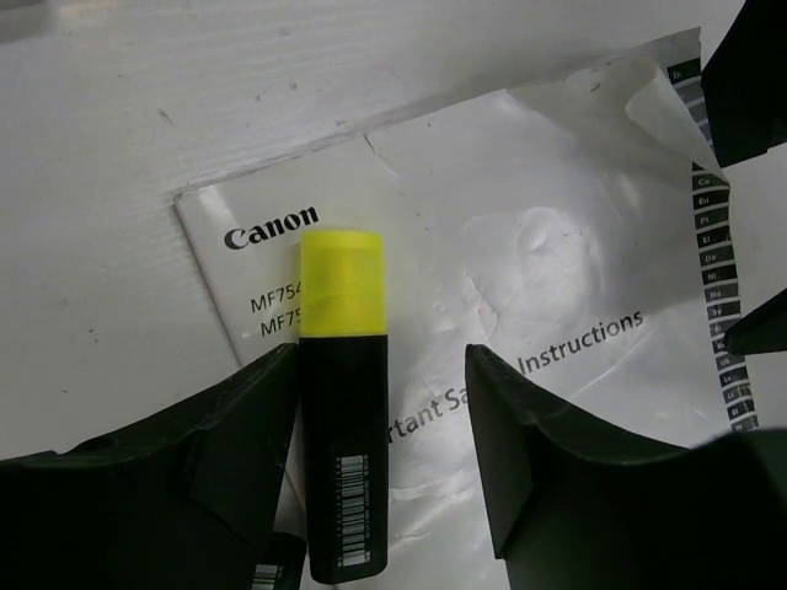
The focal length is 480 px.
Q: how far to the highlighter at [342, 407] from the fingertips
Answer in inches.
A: About 0.8 in
